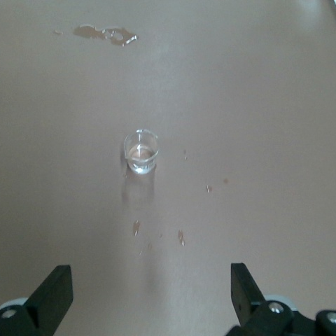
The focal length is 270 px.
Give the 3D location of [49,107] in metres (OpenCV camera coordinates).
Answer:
(-0.201, -0.102, 0.458)

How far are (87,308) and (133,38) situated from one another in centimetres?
47.5

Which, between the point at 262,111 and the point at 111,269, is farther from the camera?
the point at 262,111

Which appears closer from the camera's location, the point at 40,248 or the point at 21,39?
the point at 40,248

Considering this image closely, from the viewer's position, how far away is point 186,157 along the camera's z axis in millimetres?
444

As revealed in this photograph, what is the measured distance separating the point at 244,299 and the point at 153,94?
1.363ft

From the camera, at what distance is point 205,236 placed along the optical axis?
1.303ft

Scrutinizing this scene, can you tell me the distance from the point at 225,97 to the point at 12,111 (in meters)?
0.369

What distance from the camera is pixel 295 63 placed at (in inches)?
21.36

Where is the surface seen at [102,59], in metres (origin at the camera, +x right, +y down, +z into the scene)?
(-0.122, -0.204, 0.506)

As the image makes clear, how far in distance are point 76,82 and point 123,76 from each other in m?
0.084

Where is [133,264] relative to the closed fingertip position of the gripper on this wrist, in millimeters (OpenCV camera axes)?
(-39, 73, 211)

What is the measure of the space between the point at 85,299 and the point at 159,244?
122 millimetres

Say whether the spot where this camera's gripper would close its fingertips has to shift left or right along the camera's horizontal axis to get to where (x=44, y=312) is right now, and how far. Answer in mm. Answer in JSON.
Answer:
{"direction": "left", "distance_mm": 44}

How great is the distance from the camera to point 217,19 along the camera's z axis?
0.573m

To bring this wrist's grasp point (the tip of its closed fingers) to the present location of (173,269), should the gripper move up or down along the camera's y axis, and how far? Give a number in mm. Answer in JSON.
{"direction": "down", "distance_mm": 81}

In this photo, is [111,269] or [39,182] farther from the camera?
[39,182]

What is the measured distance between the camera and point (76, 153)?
43.1 centimetres

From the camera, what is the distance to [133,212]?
403 mm

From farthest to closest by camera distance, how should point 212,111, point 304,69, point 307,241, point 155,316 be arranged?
point 304,69 → point 212,111 → point 307,241 → point 155,316

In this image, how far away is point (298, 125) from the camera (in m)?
0.486

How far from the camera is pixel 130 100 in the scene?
47.6 cm

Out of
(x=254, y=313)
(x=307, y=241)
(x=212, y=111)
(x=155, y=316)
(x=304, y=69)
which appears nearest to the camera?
(x=254, y=313)

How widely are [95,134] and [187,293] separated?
27.9cm

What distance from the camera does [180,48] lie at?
53.2cm

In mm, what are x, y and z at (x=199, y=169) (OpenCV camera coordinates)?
(51, 3, 437)

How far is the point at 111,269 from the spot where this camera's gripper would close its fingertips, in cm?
23.2
